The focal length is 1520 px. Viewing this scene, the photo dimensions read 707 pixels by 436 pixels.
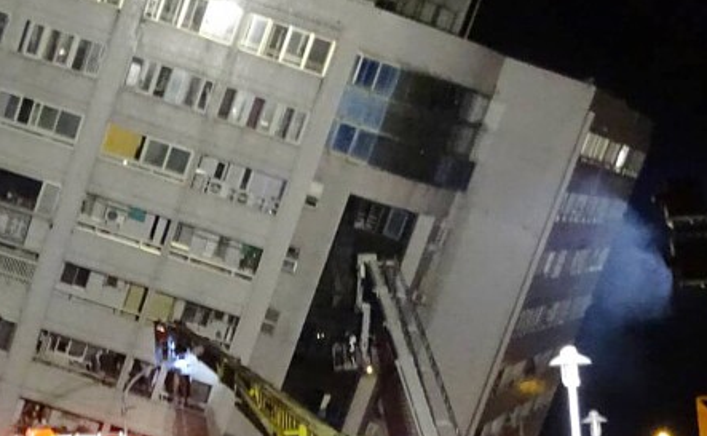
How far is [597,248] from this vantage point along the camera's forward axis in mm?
71709

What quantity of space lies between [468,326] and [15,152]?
59.5 feet

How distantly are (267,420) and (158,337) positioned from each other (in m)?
3.82

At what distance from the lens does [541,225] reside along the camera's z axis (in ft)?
187

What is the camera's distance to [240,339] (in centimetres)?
5239

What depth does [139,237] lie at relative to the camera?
170 ft

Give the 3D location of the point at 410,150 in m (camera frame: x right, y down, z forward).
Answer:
(2.01, -2.36, 53.99)

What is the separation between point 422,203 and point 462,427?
29.6 feet

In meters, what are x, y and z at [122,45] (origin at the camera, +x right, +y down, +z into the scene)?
(-7.78, -5.81, 51.02)

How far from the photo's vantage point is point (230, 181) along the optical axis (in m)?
52.6

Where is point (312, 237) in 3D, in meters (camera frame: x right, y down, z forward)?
(-1.45, 0.67, 53.33)

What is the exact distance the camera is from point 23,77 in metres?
50.7

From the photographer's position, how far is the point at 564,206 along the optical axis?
61016 millimetres

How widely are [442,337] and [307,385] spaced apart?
546 centimetres

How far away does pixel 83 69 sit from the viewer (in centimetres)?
5104

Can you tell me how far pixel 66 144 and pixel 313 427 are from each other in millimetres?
26508

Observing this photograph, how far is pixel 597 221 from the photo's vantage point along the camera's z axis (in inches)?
2719

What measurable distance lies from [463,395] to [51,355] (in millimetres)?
16157
